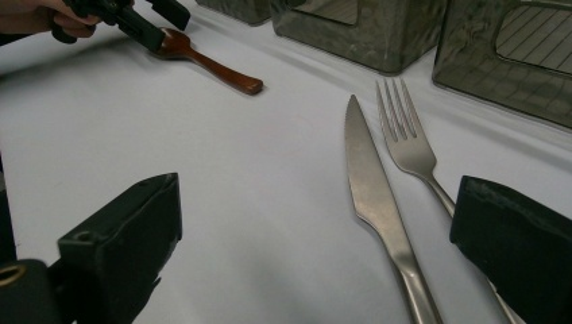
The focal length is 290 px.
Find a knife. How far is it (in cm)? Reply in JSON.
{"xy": [374, 200], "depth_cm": 15.4}
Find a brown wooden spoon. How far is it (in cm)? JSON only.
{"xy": [176, 50], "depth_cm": 29.7}
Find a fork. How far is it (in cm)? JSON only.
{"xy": [410, 150], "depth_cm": 17.8}
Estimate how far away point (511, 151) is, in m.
0.169
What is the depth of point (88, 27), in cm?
31.5
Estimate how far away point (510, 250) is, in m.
0.070
